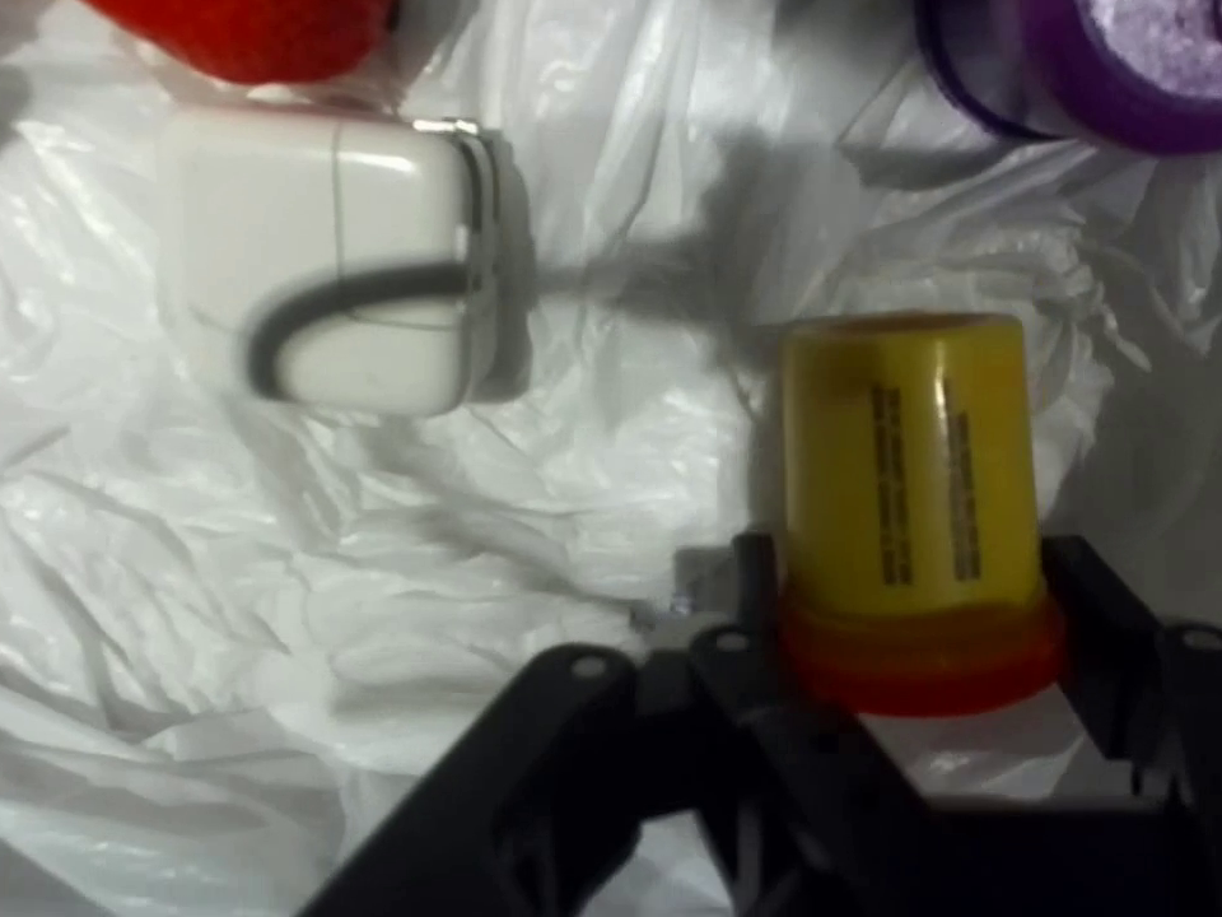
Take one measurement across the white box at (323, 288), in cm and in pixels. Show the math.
Actual span ≈ 4.4 cm
Endpoints: (317, 407), (334, 114)
Span in pixels = √((334 - 317)² + (407 - 114)²) = 293 px
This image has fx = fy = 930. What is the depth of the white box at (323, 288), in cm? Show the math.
Depth = focal length · actual span / span in pixels = 930 · 4.4 / 293 = 14.0 cm
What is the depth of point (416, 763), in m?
0.196
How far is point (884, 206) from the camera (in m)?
0.162
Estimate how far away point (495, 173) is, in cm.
15.4
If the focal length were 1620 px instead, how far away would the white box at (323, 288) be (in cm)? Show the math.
Depth = focal length · actual span / span in pixels = 1620 · 4.4 / 293 = 24.3 cm
